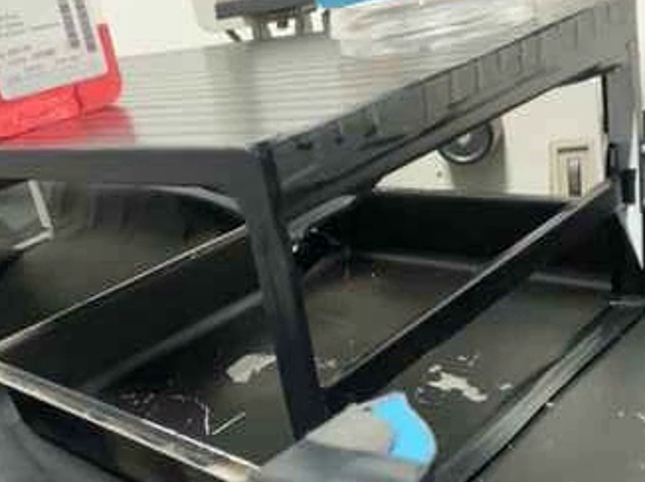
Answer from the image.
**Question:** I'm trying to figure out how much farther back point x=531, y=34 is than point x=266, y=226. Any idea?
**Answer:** 9.9 cm

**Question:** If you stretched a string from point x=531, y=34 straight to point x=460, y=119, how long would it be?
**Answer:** 5.9 cm

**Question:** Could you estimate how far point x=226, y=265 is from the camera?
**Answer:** 54.7 cm

